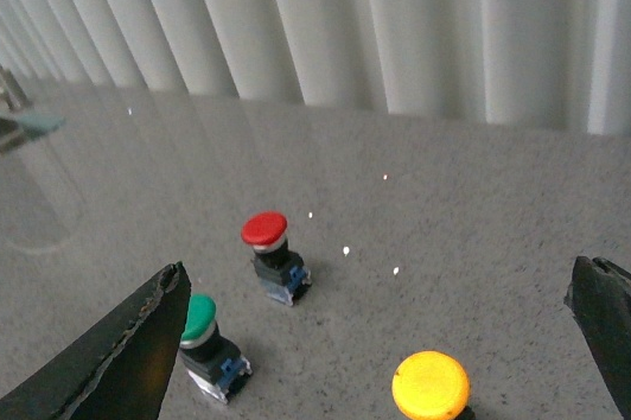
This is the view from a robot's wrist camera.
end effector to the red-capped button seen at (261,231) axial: 21.8 centimetres
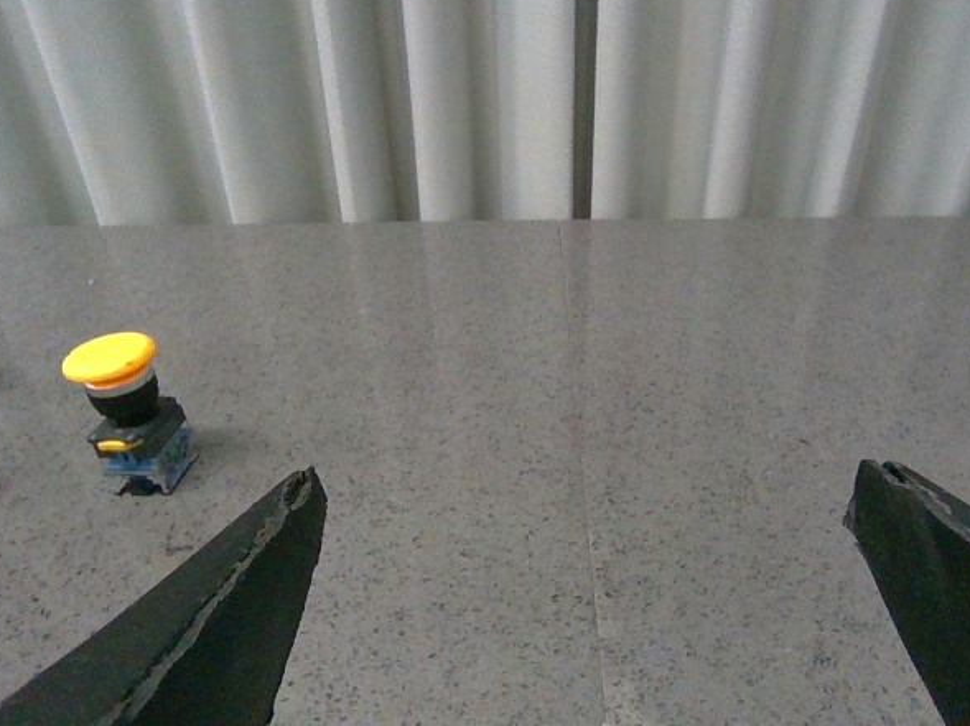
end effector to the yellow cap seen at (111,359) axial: 17.3 centimetres
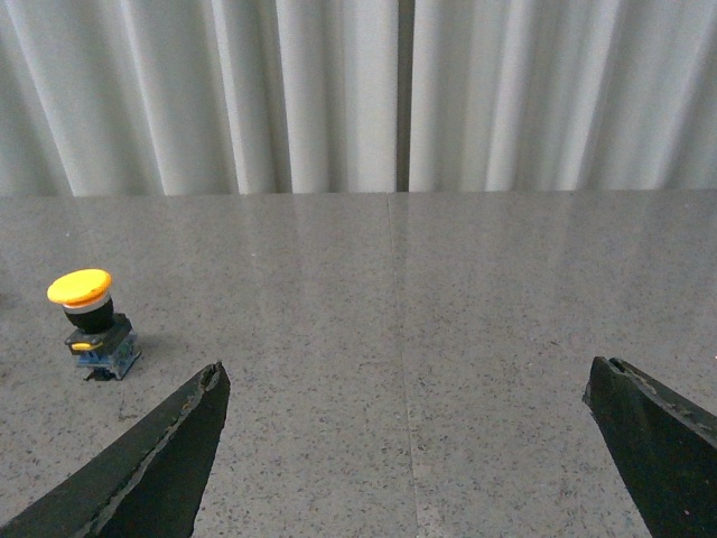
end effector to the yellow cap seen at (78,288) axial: 17.2 centimetres
